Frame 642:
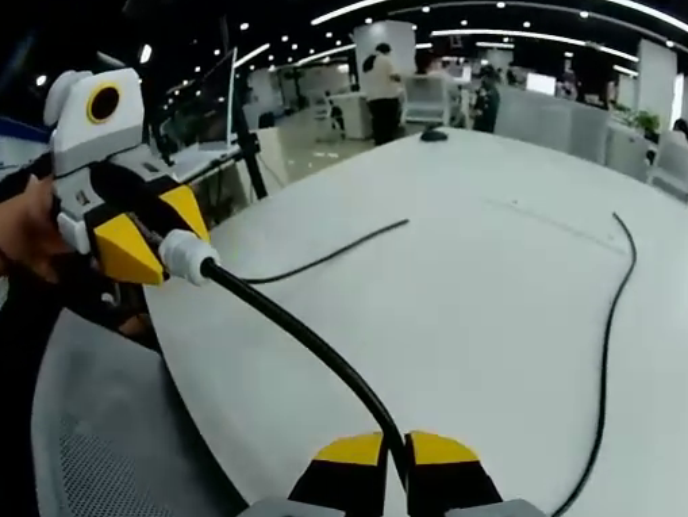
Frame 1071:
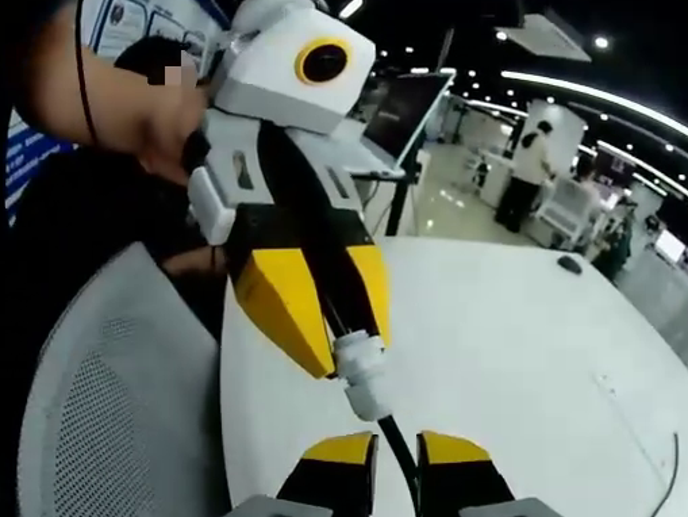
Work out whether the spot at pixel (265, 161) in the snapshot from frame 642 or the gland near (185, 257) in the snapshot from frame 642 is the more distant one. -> the spot at pixel (265, 161) in the snapshot from frame 642
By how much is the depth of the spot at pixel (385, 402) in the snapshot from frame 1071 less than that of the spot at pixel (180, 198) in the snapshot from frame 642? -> 0.05 metres
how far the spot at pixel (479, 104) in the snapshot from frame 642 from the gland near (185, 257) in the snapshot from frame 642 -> 2.78 metres
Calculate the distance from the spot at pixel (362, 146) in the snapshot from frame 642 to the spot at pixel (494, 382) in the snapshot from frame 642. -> 3.98 metres
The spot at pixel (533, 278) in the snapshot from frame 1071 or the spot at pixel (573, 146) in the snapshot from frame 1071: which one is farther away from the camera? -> the spot at pixel (573, 146) in the snapshot from frame 1071
